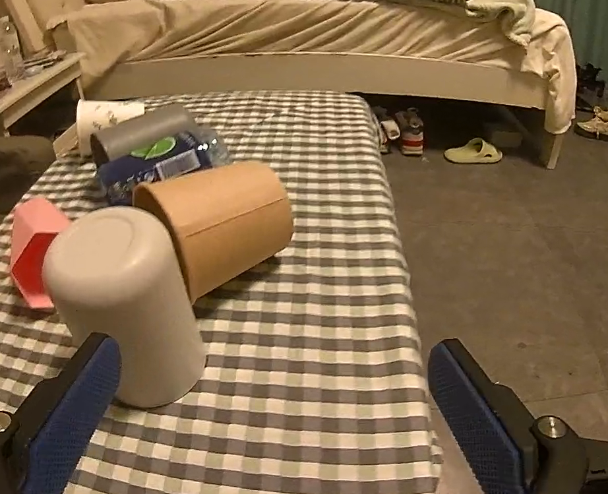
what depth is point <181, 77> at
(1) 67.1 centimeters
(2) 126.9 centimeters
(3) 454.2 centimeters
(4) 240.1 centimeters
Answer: 2
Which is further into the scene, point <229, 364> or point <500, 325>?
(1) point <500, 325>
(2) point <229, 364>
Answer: 1
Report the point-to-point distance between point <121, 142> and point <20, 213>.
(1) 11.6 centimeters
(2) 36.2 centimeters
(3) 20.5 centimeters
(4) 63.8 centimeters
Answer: 1
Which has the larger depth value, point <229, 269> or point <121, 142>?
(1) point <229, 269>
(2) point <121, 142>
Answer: 2
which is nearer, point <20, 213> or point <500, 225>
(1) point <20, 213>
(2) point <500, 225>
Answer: 1
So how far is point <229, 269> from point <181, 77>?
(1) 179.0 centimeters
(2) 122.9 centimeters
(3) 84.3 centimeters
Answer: 2
